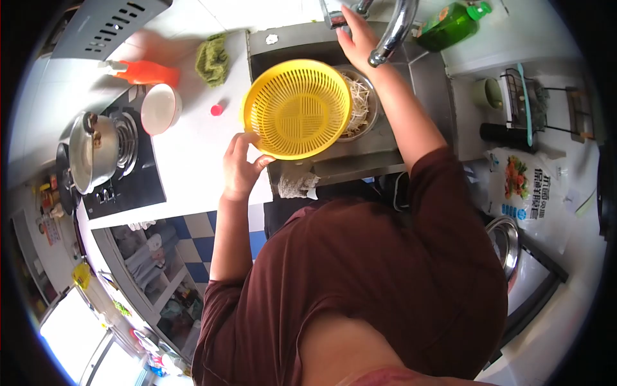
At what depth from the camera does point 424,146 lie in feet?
0.967

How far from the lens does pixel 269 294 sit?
0.214m

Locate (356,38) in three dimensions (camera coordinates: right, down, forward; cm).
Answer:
(8.1, -26.4, 26.1)

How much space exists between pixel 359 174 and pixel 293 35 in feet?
1.422

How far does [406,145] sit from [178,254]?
5.917ft

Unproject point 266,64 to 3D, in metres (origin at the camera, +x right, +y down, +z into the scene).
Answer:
(-0.127, -0.370, 0.486)

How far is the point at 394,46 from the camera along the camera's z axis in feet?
0.544

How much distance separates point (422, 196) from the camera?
286mm

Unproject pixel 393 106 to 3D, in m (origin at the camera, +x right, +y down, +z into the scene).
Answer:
(0.142, -0.142, 0.290)

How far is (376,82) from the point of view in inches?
11.38

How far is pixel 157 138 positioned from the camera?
1.466ft

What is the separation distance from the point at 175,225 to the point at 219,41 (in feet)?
4.515

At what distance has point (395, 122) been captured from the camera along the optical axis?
12.26 inches

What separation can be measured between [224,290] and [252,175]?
214 mm

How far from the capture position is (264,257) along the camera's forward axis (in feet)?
0.876

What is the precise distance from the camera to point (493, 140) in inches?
18.58
